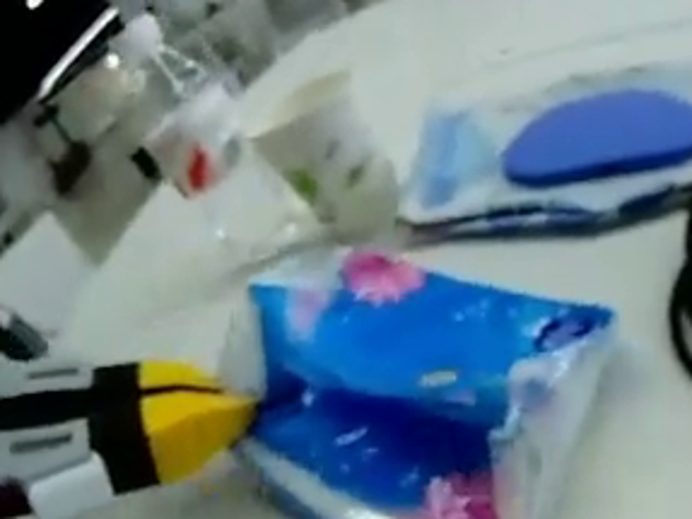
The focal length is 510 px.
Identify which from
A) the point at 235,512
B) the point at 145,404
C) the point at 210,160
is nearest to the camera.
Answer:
the point at 145,404

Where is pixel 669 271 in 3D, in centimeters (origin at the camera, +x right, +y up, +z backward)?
(11.9, -0.3, -16.4)

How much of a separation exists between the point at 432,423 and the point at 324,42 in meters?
0.869

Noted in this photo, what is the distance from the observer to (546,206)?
0.214m

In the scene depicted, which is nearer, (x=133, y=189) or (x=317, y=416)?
(x=317, y=416)

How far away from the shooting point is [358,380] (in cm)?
16.4

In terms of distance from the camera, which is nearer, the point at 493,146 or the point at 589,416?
the point at 589,416

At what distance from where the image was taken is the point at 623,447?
0.423ft

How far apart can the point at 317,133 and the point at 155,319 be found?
214mm

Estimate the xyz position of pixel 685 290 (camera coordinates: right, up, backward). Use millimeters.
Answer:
(114, -9, -146)

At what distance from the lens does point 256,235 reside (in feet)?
1.117

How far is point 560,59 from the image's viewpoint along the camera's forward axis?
1.143ft

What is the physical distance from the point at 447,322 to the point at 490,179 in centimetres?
11.5

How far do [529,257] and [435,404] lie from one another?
0.308ft

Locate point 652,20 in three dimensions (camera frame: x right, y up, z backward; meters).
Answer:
(0.234, 0.207, -0.334)

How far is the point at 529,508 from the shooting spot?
0.113 meters

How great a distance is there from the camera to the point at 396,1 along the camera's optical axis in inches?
35.24

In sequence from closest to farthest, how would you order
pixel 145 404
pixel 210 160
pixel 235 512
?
pixel 145 404, pixel 235 512, pixel 210 160

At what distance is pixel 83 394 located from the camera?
0.185 metres

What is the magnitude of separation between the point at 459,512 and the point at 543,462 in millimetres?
30

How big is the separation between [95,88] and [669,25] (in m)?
5.217

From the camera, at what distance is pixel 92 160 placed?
15.051 feet

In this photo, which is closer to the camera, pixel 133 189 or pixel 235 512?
pixel 235 512
